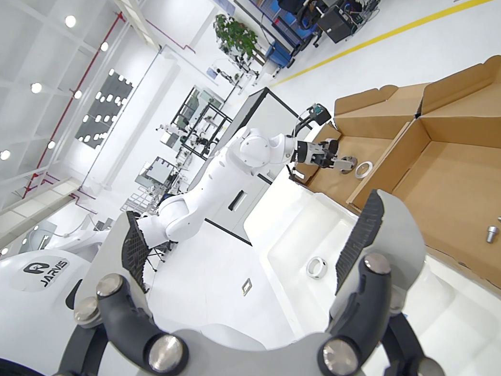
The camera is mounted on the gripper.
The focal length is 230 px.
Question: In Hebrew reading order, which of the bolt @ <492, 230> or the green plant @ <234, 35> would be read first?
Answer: the bolt

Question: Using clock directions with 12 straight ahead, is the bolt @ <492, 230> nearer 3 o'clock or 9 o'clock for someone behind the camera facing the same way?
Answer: 3 o'clock

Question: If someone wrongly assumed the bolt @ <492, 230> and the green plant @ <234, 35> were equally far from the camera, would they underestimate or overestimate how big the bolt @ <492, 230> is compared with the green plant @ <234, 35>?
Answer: overestimate

